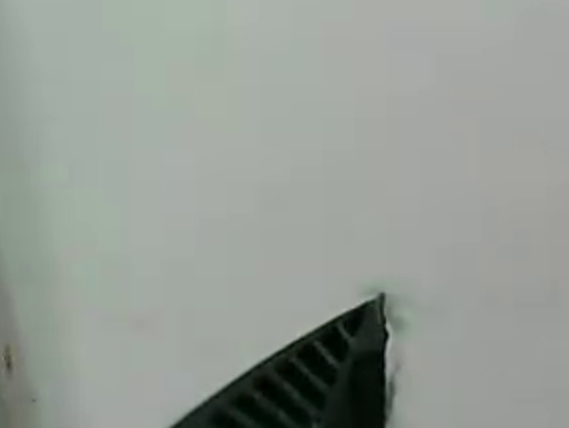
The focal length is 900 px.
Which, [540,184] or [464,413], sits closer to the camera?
[540,184]

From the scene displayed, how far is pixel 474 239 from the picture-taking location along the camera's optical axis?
0.291 meters

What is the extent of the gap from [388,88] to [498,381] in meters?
0.127

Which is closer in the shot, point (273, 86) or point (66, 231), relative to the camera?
point (273, 86)

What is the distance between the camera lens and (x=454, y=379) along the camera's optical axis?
33.2 cm

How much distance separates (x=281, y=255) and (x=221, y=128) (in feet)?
0.175

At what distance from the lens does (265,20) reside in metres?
0.263

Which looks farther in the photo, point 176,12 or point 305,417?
point 176,12

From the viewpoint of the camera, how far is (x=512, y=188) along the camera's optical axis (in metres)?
0.274

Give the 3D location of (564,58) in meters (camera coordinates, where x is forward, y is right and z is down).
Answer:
(0.241, 0.077, -0.043)

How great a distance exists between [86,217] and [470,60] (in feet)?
0.497

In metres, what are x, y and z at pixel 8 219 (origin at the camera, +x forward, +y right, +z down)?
(0.340, -0.097, 0.002)

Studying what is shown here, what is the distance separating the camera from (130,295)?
1.148 ft

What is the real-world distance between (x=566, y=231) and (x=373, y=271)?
6.9 centimetres

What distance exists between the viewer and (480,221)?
11.24 inches

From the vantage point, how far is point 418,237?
0.297m

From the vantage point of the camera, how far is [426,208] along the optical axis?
0.948 ft

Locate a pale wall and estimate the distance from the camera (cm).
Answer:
(281, 4), 25.8 cm
